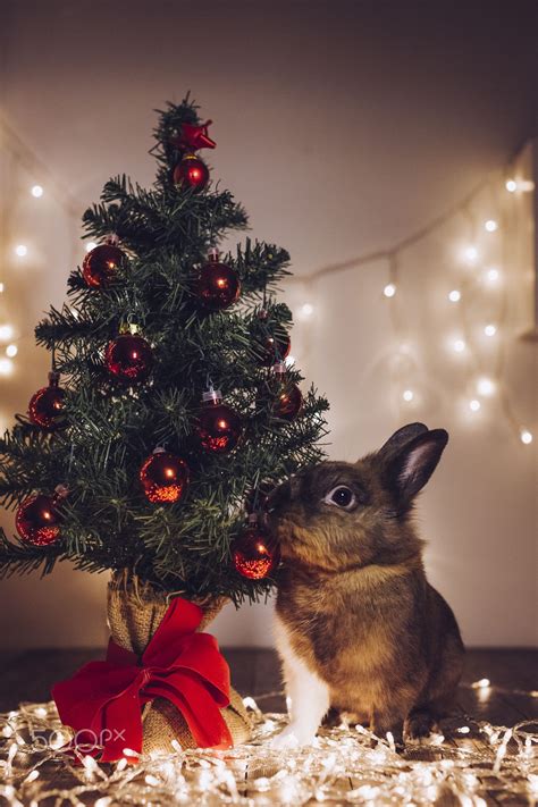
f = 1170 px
Question: Taking depth into account, what's the distance between the burlap tree base at [137, 635] and the red ornament at [218, 423], in m?
Answer: 0.203 m

Question: Can you see whether the red ribbon bow at [145, 681] or point [338, 61] is farther from the camera?
Answer: Point [338, 61]

Question: am i right that the red ornament at [218, 423] is further from camera than point [55, 206]
Reply YES or NO.
Answer: NO

Question: distance the brown rabbit at [362, 594] and the red ribbon bow at [145, 681]
(Unit: m)
Answer: 0.196 m

Question: How far is the brown rabbit at [362, 594] from where the picture was taken, in m?
Answer: 0.992 m

Question: Distance between point [400, 671] and point [286, 527] please
(Unit: m)
Answer: 0.156 m

Question: What's the depth of the burlap tree base at [137, 635] in this frame, in m?
Answer: 1.006 m

